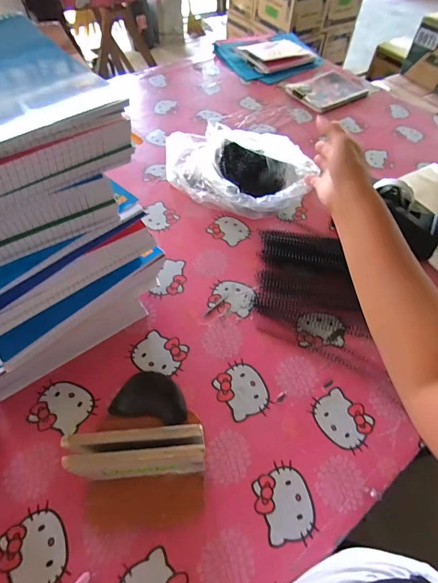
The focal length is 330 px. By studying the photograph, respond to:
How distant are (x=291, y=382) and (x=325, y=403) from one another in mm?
57

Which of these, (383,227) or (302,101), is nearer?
(383,227)

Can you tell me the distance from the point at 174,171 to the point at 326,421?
0.593 metres

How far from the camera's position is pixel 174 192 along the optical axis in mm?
734

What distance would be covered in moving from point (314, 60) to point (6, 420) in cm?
134.2

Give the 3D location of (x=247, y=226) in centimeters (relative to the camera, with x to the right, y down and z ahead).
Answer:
(5.9, -13.6, 69.0)

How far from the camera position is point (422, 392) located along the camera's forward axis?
0.990 ft

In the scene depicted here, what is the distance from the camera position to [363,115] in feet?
3.118

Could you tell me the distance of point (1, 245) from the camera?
1.045 ft

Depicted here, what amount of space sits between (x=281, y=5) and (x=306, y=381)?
8.636 feet

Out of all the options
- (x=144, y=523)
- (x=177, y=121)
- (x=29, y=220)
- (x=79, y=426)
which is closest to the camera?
(x=29, y=220)

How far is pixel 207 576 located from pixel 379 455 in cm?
27.1

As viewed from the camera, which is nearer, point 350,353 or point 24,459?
point 24,459

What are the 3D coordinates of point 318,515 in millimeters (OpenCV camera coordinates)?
(127, 286, 419)

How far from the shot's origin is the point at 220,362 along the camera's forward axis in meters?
0.526

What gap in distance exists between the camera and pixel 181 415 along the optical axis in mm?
459

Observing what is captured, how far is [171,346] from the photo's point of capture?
1.761 feet

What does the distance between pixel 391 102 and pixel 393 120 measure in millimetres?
86

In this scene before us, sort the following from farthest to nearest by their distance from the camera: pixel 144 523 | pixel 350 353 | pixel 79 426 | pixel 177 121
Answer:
pixel 177 121, pixel 350 353, pixel 79 426, pixel 144 523

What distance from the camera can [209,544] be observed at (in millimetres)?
400

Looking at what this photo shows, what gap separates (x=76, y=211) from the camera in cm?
33.7

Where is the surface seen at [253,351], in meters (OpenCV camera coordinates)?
(0.055, 0.098, 0.535)

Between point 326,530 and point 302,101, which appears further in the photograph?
point 302,101
